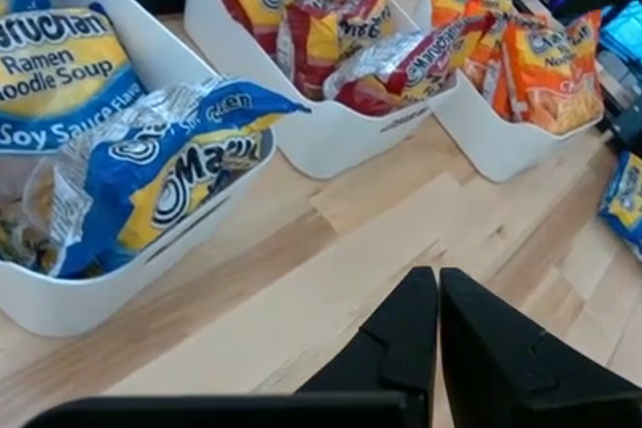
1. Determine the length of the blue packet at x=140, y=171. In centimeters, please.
10.6
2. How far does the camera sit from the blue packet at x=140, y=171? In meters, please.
0.166
